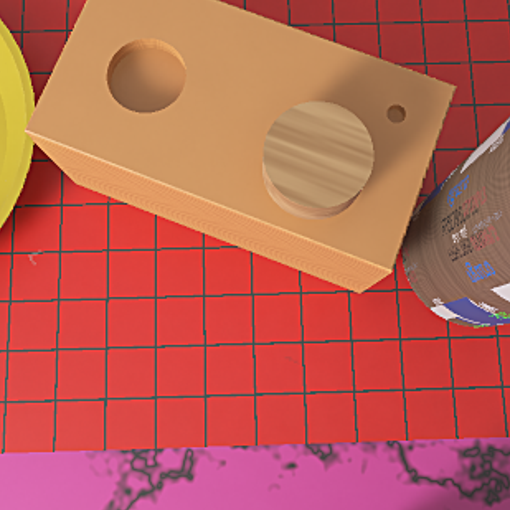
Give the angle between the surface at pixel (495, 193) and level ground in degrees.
Approx. 90°
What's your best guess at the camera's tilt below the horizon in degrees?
Approx. 82°
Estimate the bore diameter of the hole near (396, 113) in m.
Approx. 0.006 m
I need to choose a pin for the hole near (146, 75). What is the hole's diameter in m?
Approx. 0.024 m
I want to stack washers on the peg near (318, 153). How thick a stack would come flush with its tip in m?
Approx. 0.017 m
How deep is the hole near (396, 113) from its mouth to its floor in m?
Approx. 0.004 m
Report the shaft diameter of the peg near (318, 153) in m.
Approx. 0.030 m
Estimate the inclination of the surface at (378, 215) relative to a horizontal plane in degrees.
Approx. 0°
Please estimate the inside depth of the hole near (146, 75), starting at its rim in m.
Approx. 0.007 m
